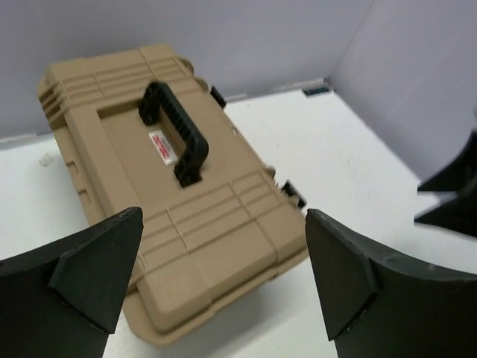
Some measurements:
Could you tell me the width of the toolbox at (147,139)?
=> 22.6 cm.
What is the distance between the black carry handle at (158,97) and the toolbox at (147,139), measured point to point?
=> 5.9 cm.
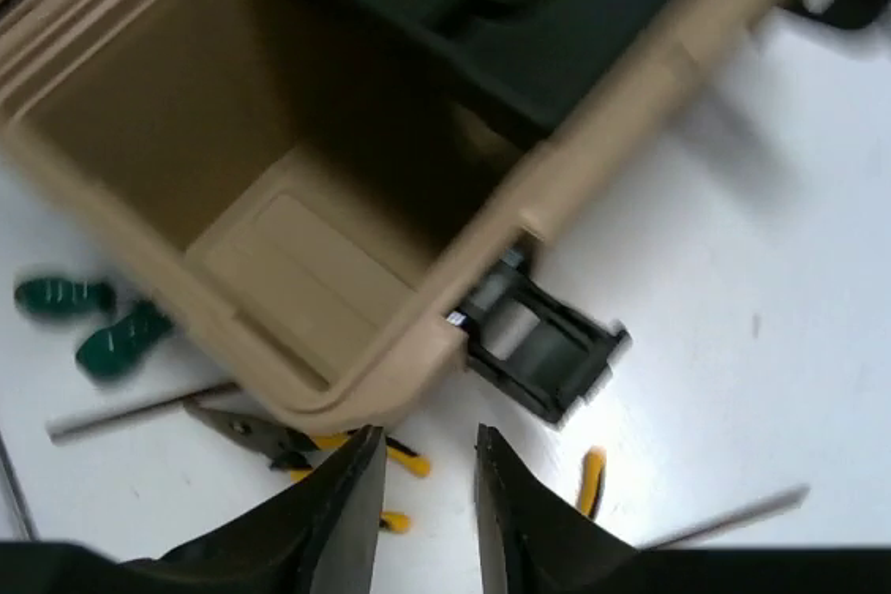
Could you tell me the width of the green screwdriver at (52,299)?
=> 2.8 cm.
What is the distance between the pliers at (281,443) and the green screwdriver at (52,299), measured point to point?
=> 18.6 cm.
